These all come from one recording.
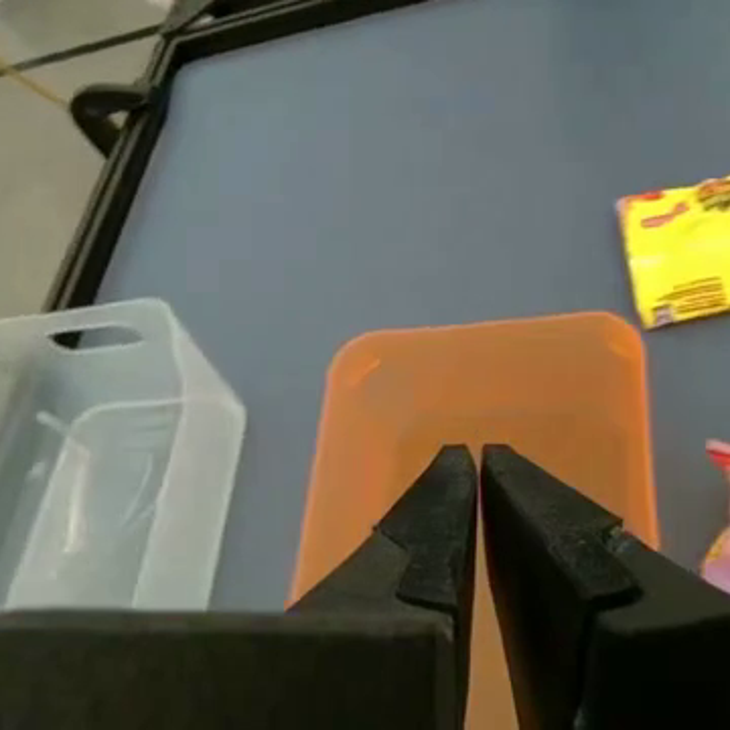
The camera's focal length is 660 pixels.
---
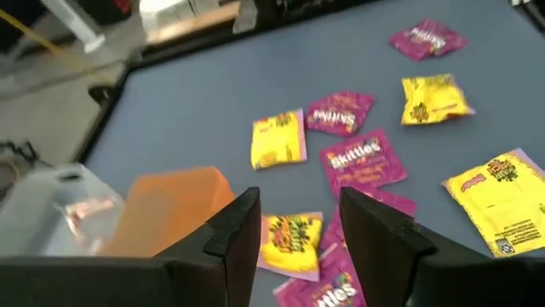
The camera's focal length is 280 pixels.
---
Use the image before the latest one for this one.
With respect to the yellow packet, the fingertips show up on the left side of the frame.
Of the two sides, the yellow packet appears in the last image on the right.
